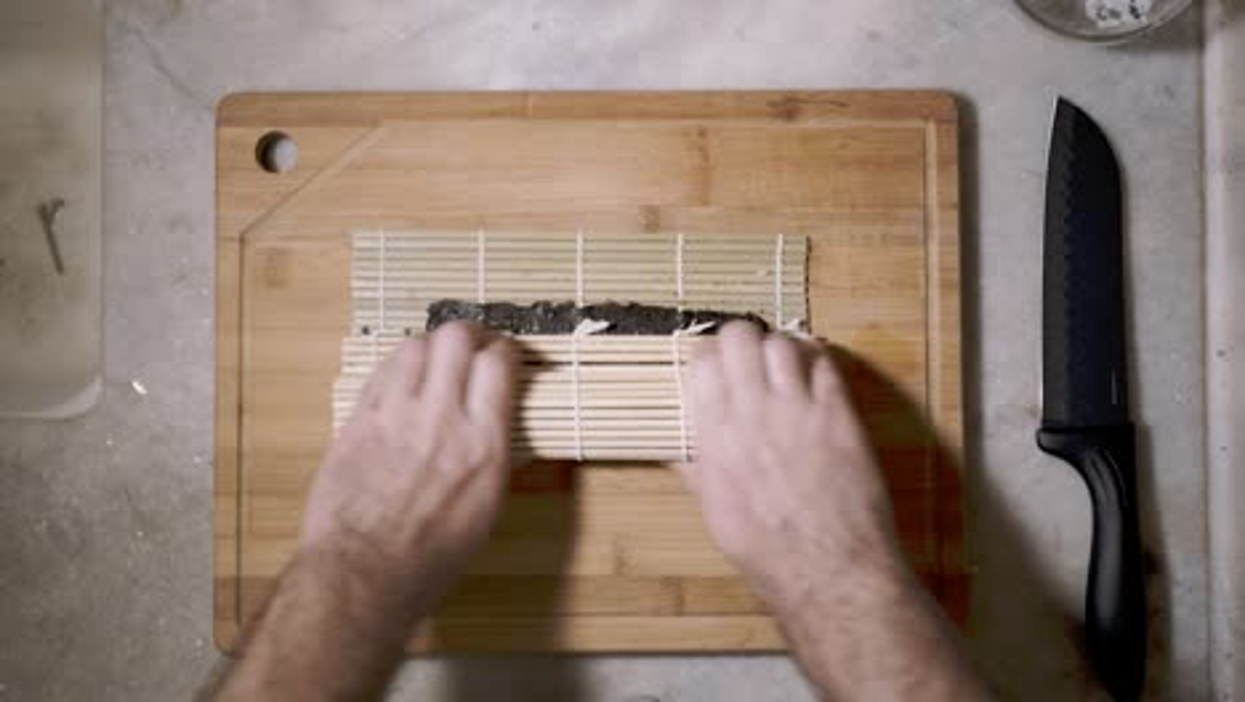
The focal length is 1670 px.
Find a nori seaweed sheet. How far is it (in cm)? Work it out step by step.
Location: (575, 315)
Endpoints: (429, 315), (764, 320)
Apparent size = √((764 − 429)² + (320 − 315)²) = 335 px
Actual size ≈ 18.3 cm
Depth = focal length × actual size ÷ apparent size = 1670 × 18.3 ÷ 335 = 91.2 cm
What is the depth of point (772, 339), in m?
0.92
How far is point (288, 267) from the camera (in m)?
0.93
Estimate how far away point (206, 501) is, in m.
0.97
